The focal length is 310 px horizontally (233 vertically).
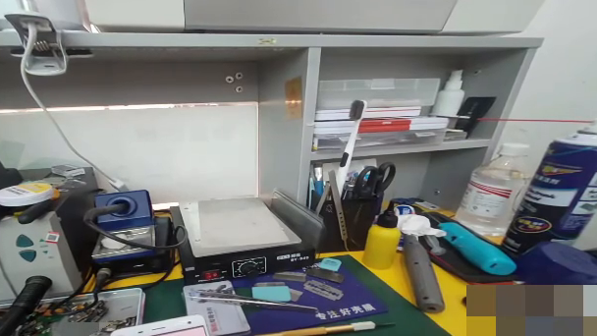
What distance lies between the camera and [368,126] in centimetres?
44.4

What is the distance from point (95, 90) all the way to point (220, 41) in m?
0.242

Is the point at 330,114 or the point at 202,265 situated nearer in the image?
the point at 202,265

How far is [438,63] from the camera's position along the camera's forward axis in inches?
22.15

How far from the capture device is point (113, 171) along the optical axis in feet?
1.626

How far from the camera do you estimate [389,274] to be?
39.4cm

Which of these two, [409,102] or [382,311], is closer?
[382,311]

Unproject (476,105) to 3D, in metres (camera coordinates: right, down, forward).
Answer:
(0.258, -0.120, 0.560)

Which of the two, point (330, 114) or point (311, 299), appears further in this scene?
point (330, 114)

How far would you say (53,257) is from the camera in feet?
0.838

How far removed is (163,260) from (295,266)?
163 mm

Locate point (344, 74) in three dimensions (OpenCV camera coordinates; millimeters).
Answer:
(61, -181, 517)

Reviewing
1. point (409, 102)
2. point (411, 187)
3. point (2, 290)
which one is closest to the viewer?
point (2, 290)

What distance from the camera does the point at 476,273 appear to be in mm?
396

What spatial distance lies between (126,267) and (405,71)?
0.550 metres

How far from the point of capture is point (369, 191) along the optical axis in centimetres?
40.5

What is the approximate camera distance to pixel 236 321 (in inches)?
10.87

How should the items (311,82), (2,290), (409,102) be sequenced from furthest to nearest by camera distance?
(409,102)
(311,82)
(2,290)

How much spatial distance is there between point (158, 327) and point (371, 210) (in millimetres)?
322

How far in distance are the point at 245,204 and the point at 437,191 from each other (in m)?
0.375

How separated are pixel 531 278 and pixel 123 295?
1.467 ft

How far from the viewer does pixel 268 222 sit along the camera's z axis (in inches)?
16.36

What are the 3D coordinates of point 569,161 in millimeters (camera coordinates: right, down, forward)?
(288, -4, 416)
